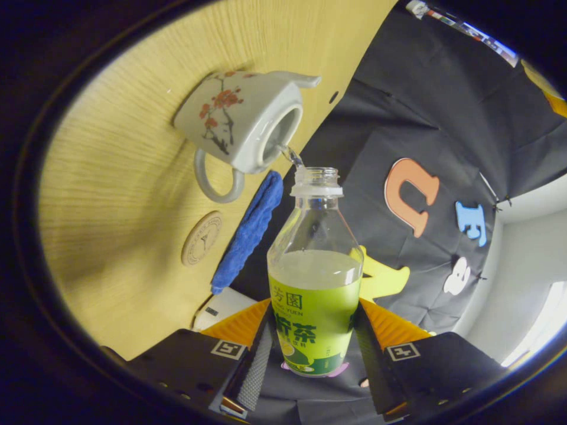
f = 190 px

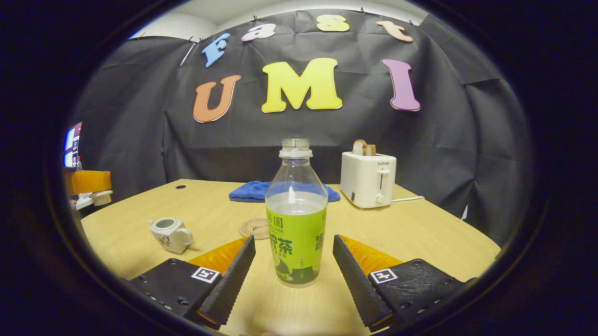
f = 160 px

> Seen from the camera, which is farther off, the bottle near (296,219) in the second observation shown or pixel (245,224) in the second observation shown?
Pixel (245,224) in the second observation shown
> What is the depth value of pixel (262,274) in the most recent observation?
18.4cm
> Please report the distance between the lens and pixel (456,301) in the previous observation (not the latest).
62.6cm
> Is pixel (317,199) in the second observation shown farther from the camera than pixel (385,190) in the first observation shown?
No
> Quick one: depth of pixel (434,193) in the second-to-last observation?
70.7cm
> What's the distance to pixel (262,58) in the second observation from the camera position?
62.9cm
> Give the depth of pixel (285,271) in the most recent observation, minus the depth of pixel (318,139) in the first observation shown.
-53.6cm
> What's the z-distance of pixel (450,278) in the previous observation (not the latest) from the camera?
64.0cm
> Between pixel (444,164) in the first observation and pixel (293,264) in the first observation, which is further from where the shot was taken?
Pixel (444,164) in the first observation
